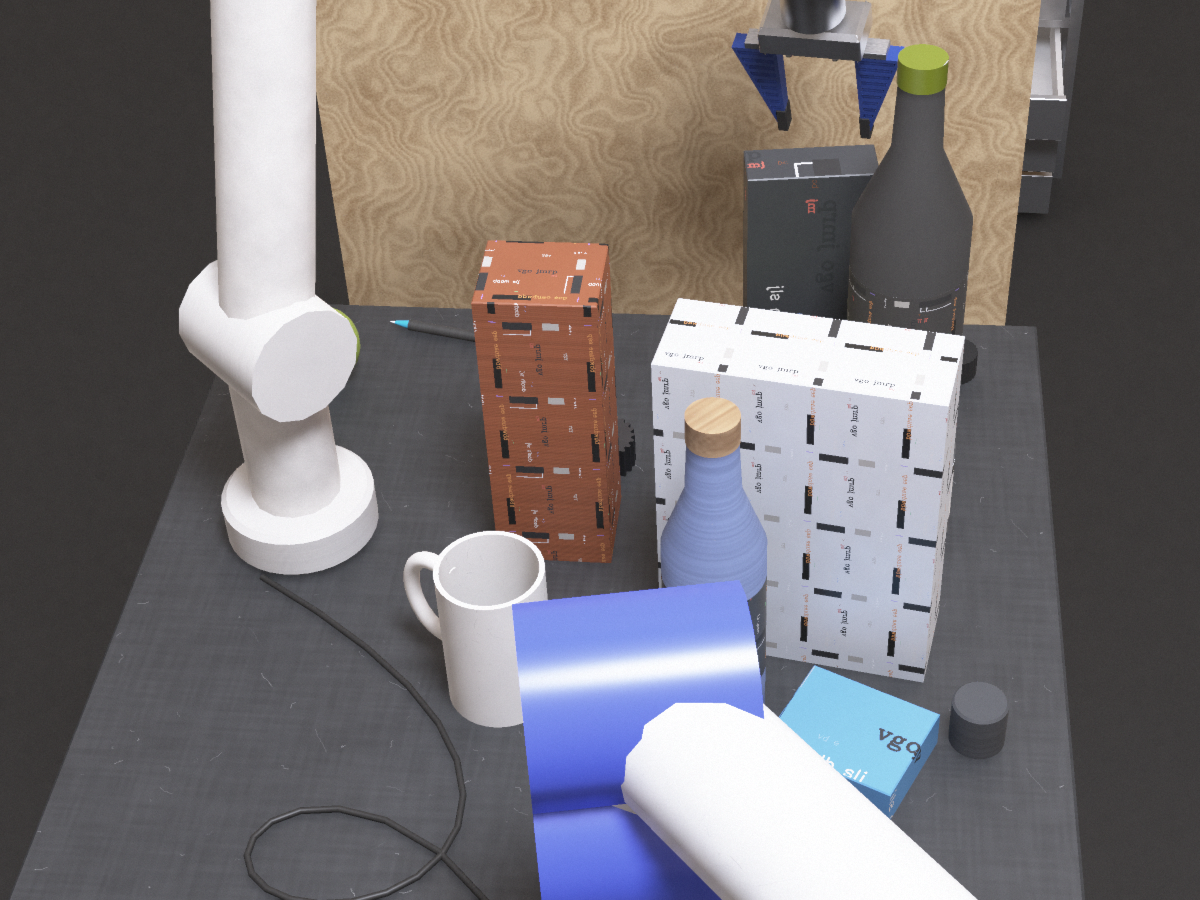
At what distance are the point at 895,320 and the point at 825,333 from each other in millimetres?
163

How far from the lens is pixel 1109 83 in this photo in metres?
3.35

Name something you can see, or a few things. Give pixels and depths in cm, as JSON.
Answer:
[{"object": "mug", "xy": [479, 629], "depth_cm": 116.5}, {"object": "box", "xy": [826, 470], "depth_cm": 114.1}]

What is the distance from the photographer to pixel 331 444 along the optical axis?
1.31m

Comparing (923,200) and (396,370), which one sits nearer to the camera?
(923,200)

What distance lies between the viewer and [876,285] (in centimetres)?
127.8

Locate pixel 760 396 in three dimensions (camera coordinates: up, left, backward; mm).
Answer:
(30, -89, -1118)

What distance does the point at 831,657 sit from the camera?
123.9 centimetres

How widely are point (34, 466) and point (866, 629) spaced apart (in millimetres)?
1790

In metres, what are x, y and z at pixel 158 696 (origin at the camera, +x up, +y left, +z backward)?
(-0.152, 0.273, -1.252)

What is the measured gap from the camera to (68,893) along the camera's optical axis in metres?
1.14

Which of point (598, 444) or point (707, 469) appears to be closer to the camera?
point (707, 469)

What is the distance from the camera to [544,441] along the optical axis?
1.26 meters

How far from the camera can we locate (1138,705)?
92.19 inches

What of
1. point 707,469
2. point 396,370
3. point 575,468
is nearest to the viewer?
point 707,469

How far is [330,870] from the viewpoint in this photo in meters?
1.15

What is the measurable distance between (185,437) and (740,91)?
127.6 cm

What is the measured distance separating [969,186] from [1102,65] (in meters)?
1.75
